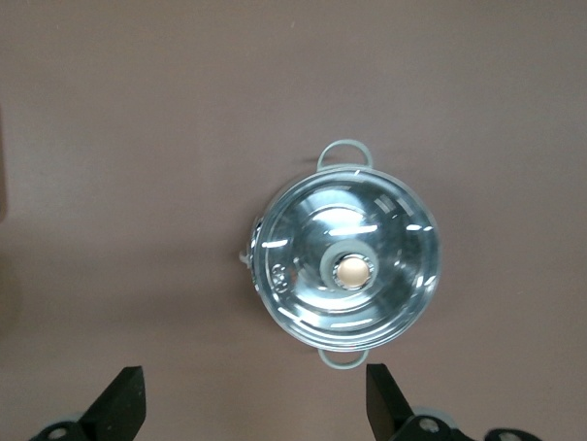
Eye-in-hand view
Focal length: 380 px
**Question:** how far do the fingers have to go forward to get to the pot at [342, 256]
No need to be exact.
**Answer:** roughly 11 inches

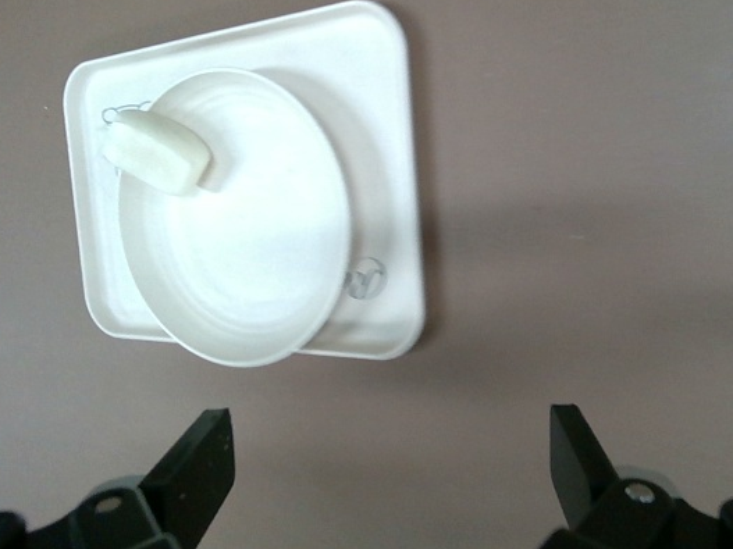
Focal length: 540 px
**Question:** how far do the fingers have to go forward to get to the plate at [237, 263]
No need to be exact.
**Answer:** roughly 9 inches

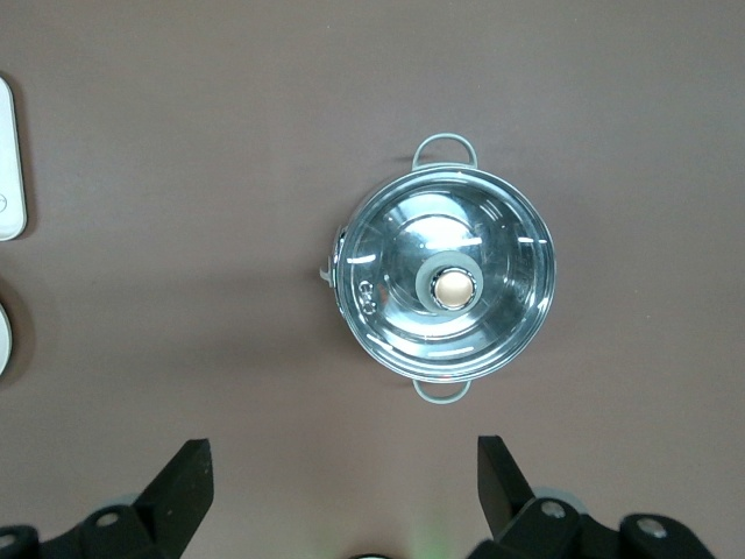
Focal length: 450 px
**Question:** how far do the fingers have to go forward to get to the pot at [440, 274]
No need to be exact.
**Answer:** roughly 11 inches

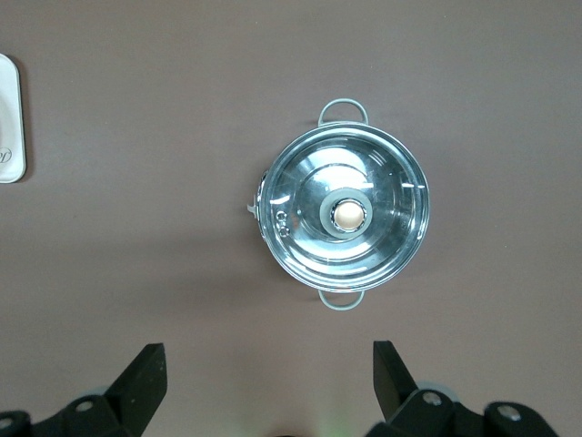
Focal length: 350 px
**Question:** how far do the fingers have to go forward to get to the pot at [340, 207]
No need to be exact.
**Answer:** roughly 12 inches

